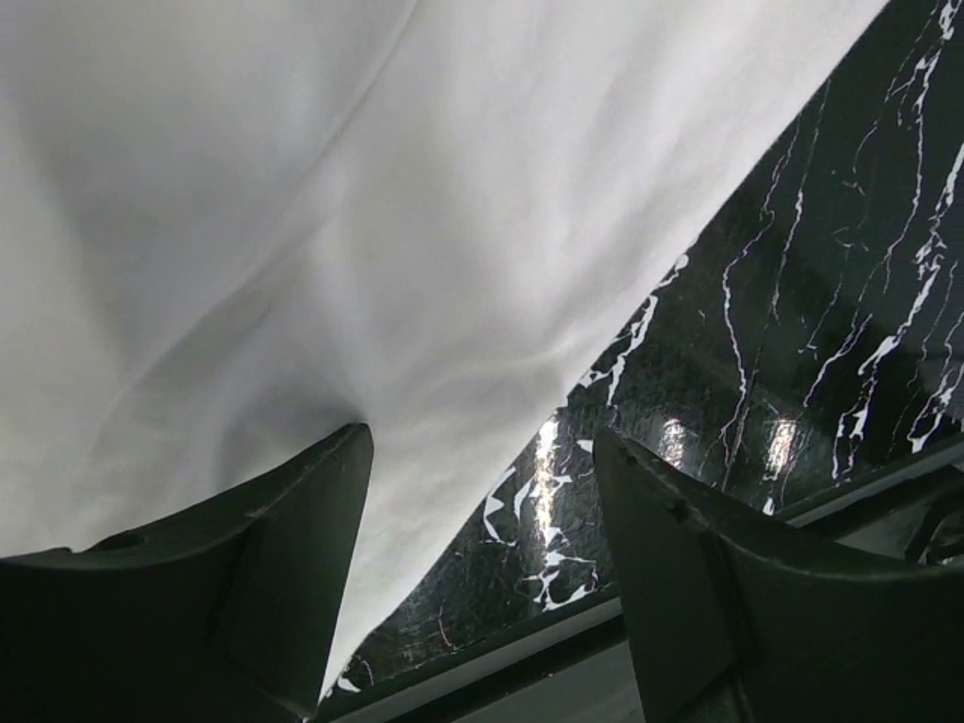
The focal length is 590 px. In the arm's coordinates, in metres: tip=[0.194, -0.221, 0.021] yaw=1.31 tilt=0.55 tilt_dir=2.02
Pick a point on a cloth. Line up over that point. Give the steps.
Cloth: pixel (292, 219)
Where the gripper would land: (453, 411)
Gap right in the image ≈ -0.035 m
Gap up in the image ≈ 0.057 m
Image right, in the arm's axes = (cos(yaw), sin(yaw)) = (cos(1.31), sin(1.31)) = (0.258, 0.966)
Image up, in the arm's axes = (-sin(yaw), cos(yaw)) = (-0.966, 0.258)
Move = gap right × image right + gap up × image up = -0.035 × (0.258, 0.966) + 0.057 × (-0.966, 0.258) = (-0.064, -0.019) m
New position = tip + move = (0.194, -0.221) + (-0.064, -0.019) = (0.130, -0.240) m
Distance to move = √((-0.064)² + (-0.019)²) = 0.067 m
Lined up before moving (within 0.02 m)? 0.067 ≥ 0.02, so no
